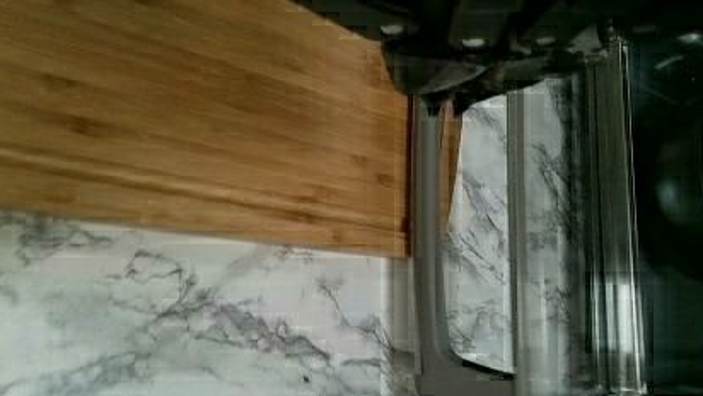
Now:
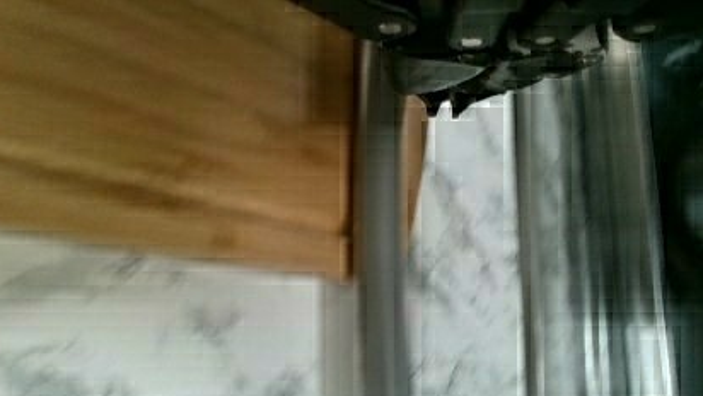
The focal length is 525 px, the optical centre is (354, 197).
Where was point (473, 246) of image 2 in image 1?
[493, 228]
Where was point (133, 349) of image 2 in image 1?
[289, 301]
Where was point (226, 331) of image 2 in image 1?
[336, 291]
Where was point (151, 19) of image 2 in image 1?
[293, 108]
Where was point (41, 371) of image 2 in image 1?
[245, 315]
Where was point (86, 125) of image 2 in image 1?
[266, 177]
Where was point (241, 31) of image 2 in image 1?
[341, 105]
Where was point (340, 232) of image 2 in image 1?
[401, 230]
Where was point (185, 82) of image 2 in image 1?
[312, 144]
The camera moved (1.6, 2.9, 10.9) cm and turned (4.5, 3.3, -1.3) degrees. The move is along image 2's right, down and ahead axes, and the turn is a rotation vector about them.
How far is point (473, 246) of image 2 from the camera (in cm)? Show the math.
Same point in image 1: (493, 228)
Lens distortion: small
Corrected for the turn = (493, 228) rotated by (-4.5, -3.3, 1.3) degrees = (461, 272)
Shift in y = 272 − 246 = 26 px
Pixels from centre = 272 − 197 = 75 px
Depth = (focal length × move down − pixels from centre × move ahead) ÷ shift = (525 × 2.9 − 75 × 10.9) ÷ 26 = (1522.5 − 817.5) ÷ 26 = 705 ÷ 26 = 27.1 cm
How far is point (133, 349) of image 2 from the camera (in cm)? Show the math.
Same point in image 1: (289, 301)
Lens distortion: small
Corrected for the turn = (289, 301) rotated by (-4.5, -3.3, 1.3) degrees = (254, 344)
Shift in x = 254 − 133 = 121 px
Pixels from centre = 254 − 354 = -100 px
Depth = (focal length × move right − pixels from centre × move ahead) ÷ shift = (525 × 1.6 − (-100) × 10.9) ÷ 121 = (840 − (-1090)) ÷ 121 = 1930 ÷ 121 = 16.0 cm
